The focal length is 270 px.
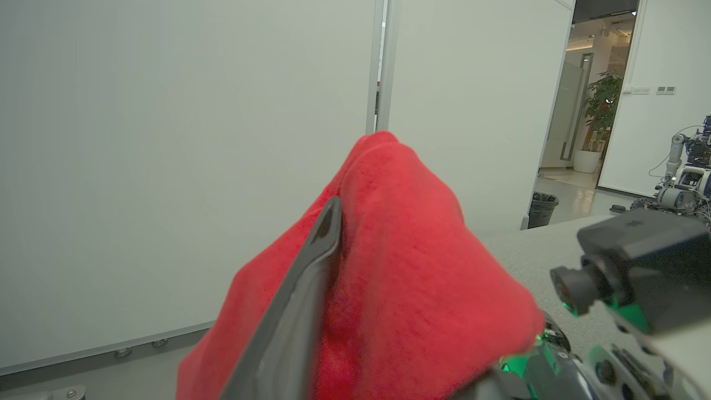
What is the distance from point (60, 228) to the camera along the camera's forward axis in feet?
1.730

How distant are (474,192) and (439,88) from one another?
0.485m

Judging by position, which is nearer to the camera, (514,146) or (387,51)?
(387,51)

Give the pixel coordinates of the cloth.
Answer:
[411, 289]

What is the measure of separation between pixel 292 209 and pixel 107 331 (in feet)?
1.726

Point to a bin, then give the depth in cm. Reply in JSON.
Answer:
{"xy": [541, 208], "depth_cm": 145.7}

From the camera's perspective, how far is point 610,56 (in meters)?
3.396

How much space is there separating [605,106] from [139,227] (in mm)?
4777

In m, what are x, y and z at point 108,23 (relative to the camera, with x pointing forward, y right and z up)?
(0.488, -0.473, 0.317)

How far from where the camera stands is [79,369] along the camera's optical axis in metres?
0.625

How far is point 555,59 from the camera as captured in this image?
123.6 centimetres

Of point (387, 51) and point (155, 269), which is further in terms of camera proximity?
point (387, 51)

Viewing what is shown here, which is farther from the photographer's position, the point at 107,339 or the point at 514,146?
the point at 514,146

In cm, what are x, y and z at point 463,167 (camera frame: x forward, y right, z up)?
(109.0, 43.1, 9.0)

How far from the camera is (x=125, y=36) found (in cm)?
50.7

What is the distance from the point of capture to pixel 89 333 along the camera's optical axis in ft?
1.948

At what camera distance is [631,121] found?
9.977 ft

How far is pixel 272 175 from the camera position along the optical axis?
0.725 meters

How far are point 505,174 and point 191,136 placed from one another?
1244 mm
